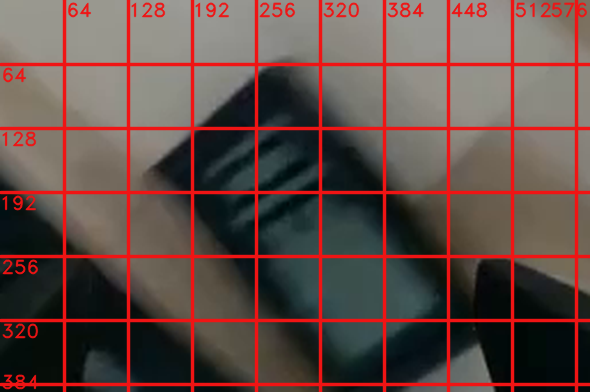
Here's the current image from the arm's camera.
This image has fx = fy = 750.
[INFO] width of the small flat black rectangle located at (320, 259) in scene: 0.033 m
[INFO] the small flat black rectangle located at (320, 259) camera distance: 0.142 m
